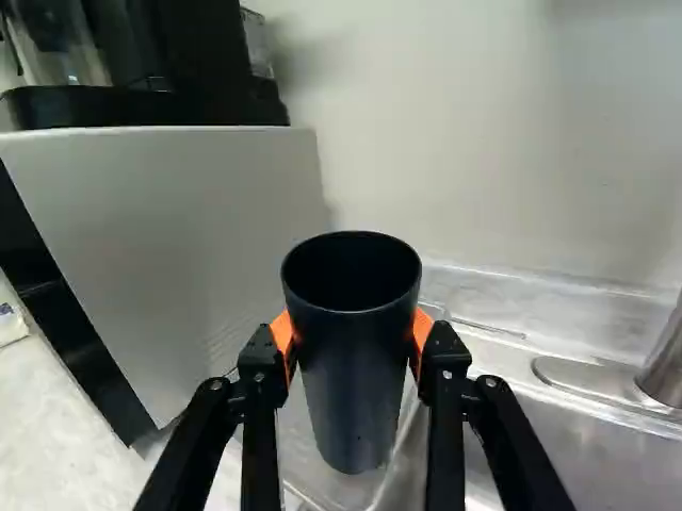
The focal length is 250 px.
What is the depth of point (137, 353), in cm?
24.1
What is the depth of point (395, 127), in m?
0.409
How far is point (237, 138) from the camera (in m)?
0.296
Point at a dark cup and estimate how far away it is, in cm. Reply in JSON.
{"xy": [346, 398], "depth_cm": 12.5}
